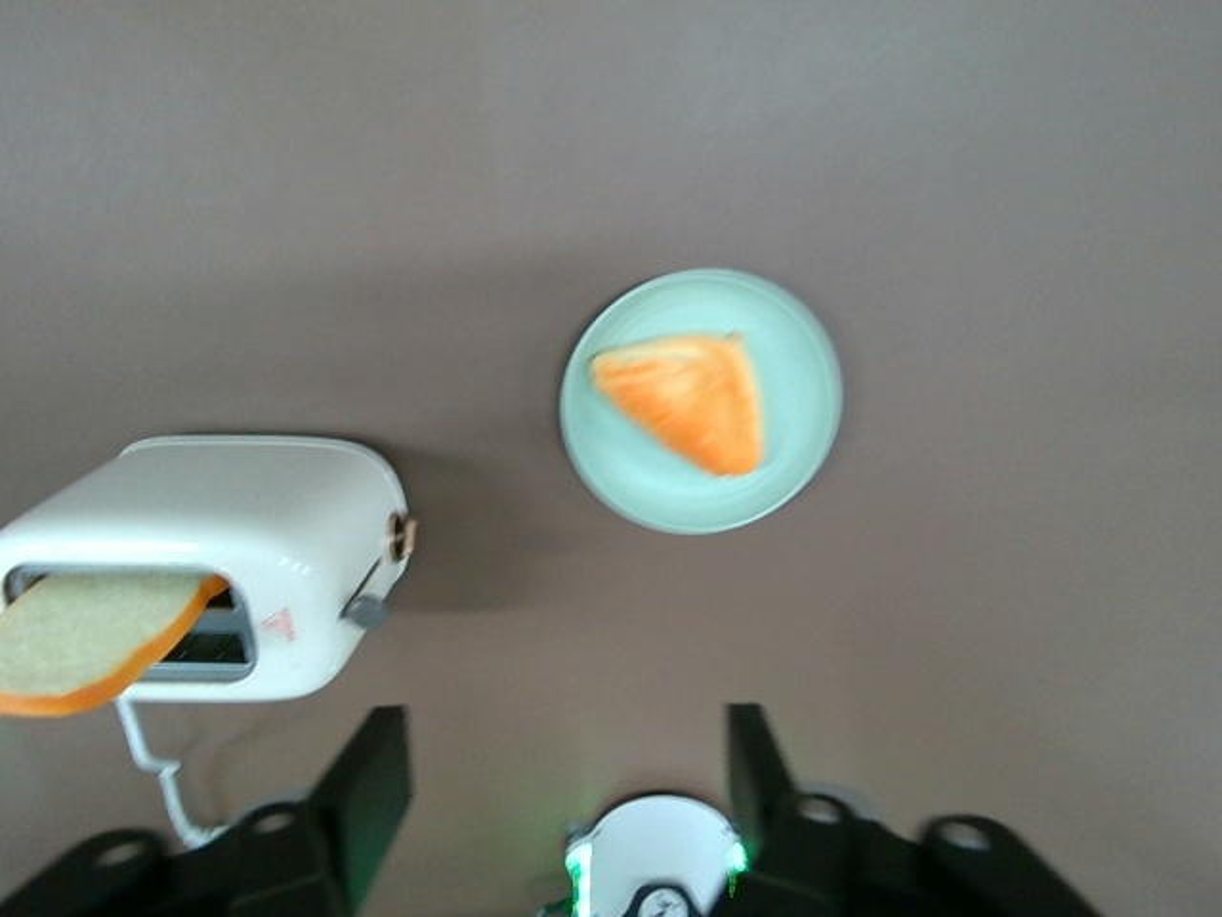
**If a robot planned a grasp for the wedge-shaped orange-brown pastry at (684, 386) assuming it was the size of the round pale green plate at (652, 486), would it overestimate or underestimate the object's width?**
overestimate

**Is a small cleared corner of the counter enough for the wedge-shaped orange-brown pastry if it's enough for the round pale green plate at (652, 486)?**
yes

